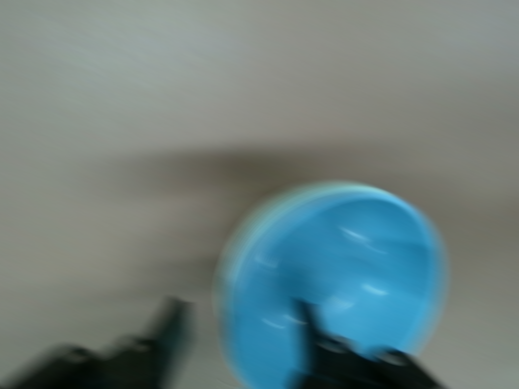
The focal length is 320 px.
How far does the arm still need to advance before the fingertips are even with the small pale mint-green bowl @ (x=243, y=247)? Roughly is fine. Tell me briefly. It's 1 centimeter.
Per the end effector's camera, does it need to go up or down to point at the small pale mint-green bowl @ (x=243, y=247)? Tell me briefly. Direction: up.
